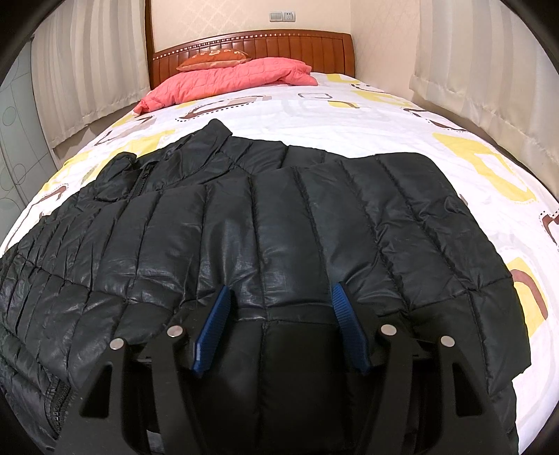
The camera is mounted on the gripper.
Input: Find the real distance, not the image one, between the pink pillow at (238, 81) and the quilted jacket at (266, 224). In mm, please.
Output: 928mm
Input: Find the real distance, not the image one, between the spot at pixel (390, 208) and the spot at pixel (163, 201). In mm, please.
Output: 187mm
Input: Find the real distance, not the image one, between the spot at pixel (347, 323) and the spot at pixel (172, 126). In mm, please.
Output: 565mm
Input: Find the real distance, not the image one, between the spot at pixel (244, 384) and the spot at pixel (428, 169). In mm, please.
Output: 219mm
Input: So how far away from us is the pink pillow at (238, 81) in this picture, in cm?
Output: 75cm
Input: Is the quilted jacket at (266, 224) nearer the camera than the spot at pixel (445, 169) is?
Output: yes
